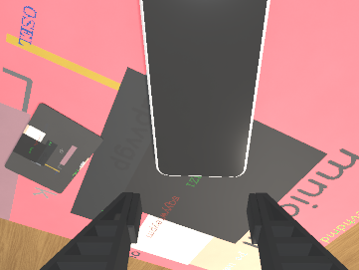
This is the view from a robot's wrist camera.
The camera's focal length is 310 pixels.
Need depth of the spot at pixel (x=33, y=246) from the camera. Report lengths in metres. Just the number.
1.587

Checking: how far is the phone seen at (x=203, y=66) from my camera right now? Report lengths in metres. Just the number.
0.206

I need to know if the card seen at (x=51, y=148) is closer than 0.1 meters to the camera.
nope

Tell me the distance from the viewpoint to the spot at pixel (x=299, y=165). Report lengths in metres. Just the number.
0.260

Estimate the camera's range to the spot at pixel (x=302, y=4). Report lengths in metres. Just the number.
0.187

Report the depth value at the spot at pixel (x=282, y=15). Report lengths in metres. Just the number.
0.192

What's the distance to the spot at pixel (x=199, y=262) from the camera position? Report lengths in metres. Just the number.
0.357

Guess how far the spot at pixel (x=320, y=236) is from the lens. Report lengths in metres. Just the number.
0.315

